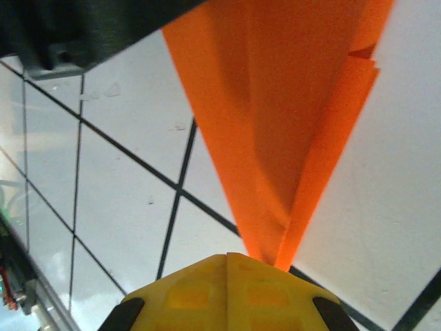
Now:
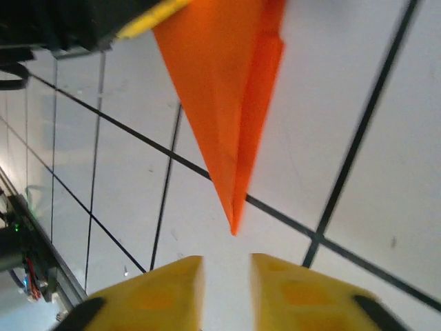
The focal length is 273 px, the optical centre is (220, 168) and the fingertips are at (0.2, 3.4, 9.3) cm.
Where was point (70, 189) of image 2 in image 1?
[48, 200]
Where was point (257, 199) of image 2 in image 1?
[305, 274]
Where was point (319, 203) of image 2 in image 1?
[401, 301]
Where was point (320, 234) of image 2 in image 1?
out of view
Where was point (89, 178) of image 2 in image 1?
[70, 193]
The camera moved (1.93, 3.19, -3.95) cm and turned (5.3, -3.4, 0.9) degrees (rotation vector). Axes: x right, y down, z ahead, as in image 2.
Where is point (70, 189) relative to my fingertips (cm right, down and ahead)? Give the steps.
Same point in image 1: (48, 200)
Lens distortion: small
Without the rotation = (48, 200) rotated by (-5.3, 3.4, -0.9) degrees = (68, 227)
Disparity in y = 227 − 189 = 38 px
Pixels from centre = 227 − 168 = 59 px
Depth = (focal length × move down − pixels from centre × move ahead) / disparity = (273 × 3.19 − 59 × (-3.95)) / 38 = (870.87 − (-233.05)) / 38 = 1103.92 / 38 = 29.1 cm
Right of the camera = (x − centre x) × depth / focal length = (70 − 220) × 29.1 / 273 = -16.0 cm
Down from the camera = (y − centre y) × depth / focal length = (189 − 168) × 29.1 / 273 = 2.2 cm
Offset = (right, down, depth) − fingertips = (-16.0, 2.2, 29.1) − (0.2, 3.4, 9.3) = (-16.2, -1.2, 19.8) cm
Would closing now pinch that exact spot? no
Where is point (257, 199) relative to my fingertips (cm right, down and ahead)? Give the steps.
Same point in image 1: (305, 274)
Lens distortion: small
Without the rotation = (305, 274) rotated by (-5.3, 3.4, -0.9) degrees = (329, 305)
Disparity in y = 305 − 199 = 106 px
Pixels from centre = 305 − 168 = 137 px
Depth = (focal length × move down − pixels from centre × move ahead) / disparity = (273 × 3.19 − 137 × (-3.95)) / 106 = (870.87 − (-541.15)) / 106 = 1412.02 / 106 = 13.3 cm
Right of the camera = (x − centre x) × depth / focal length = (257 − 220) × 13.3 / 273 = 1.8 cm
Down from the camera = (y − centre y) × depth / focal length = (199 − 168) × 13.3 / 273 = 1.5 cm
Offset = (right, down, depth) − fingertips = (1.8, 1.5, 13.3) − (0.2, 3.4, 9.3) = (1.6, -1.9, 4.0) cm
Would closing now pinch that exact spot? no
